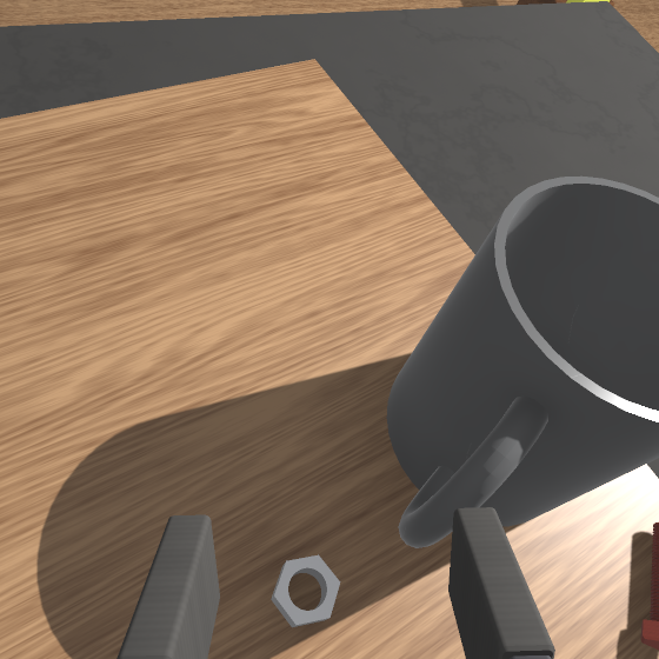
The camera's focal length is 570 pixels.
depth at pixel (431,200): 31 centimeters
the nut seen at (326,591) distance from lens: 19 centimeters
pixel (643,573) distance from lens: 22 centimeters
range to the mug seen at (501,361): 15 centimeters
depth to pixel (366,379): 24 centimeters
